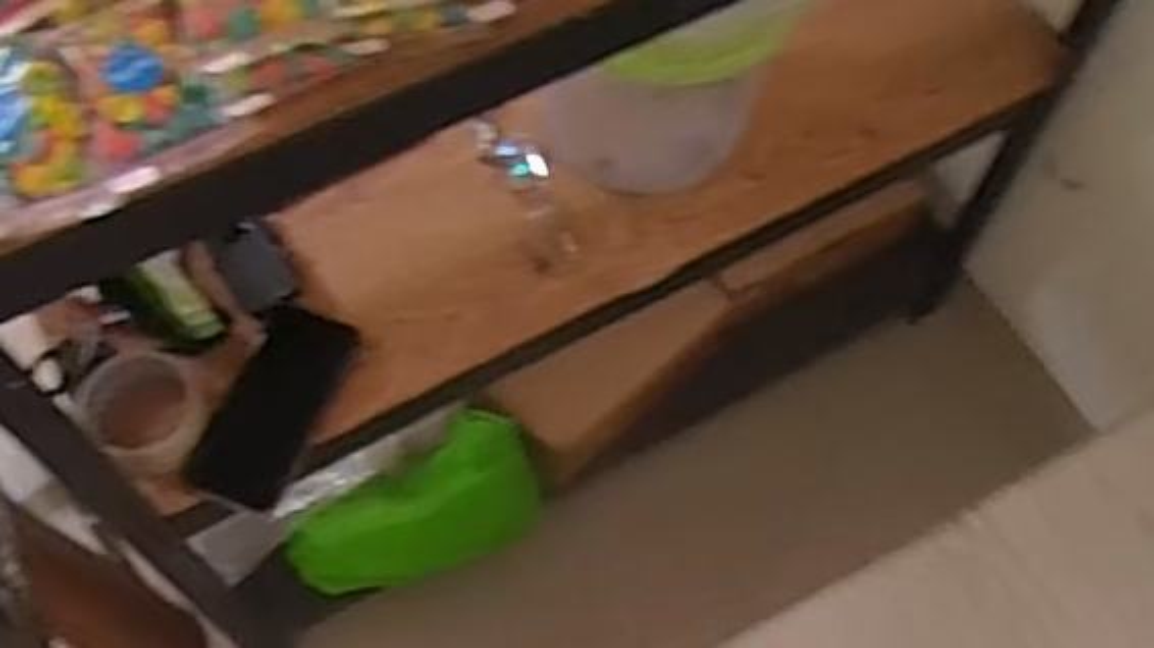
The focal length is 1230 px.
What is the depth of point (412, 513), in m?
1.146
